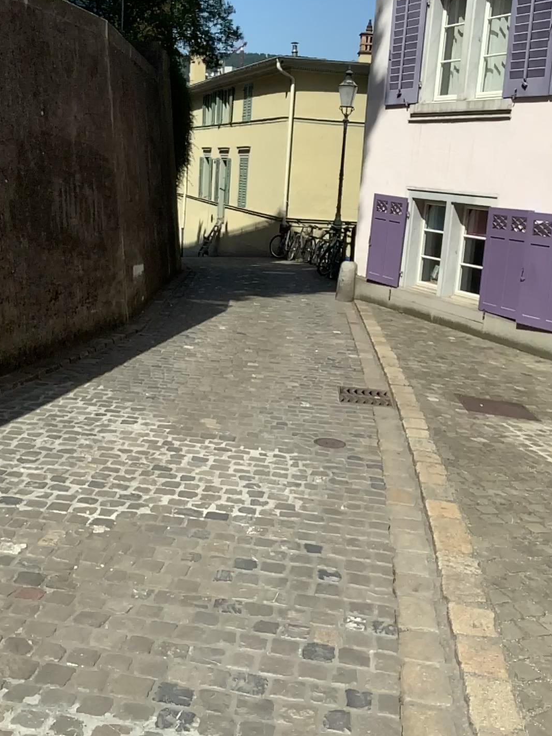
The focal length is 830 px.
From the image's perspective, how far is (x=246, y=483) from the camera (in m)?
3.97

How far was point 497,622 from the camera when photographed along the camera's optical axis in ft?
9.27

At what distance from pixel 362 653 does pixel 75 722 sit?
2.94 feet

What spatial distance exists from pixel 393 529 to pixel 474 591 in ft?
2.02

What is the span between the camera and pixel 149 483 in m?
3.85

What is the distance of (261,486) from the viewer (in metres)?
3.94

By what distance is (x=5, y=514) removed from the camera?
3.34 metres

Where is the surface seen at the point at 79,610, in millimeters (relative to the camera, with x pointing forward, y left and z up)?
(2662, 626, -774)

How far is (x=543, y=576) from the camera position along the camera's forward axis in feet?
10.6

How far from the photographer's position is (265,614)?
2755 mm

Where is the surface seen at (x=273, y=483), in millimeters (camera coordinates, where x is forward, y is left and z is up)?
(4003, 14, -554)

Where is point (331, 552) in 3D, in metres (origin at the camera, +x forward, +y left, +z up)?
(3.27, -0.22, -0.73)

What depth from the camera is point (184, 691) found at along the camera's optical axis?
90.7 inches

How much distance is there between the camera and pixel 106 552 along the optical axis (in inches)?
121
